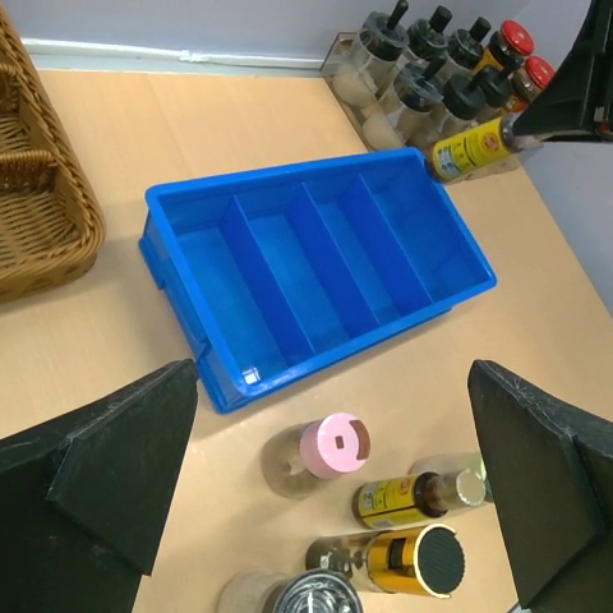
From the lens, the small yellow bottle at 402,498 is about 41.3 centimeters away.
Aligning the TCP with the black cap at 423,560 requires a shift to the right.
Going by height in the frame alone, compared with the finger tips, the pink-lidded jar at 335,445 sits lower.
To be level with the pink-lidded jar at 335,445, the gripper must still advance 8.0 centimeters.
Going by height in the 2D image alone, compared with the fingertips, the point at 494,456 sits lower.
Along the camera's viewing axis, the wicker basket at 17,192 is 44.0 centimeters out.
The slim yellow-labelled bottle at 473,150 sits 39.2 centimeters from the gripper's fingertips.
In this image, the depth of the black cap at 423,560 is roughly 30.9 centimeters.
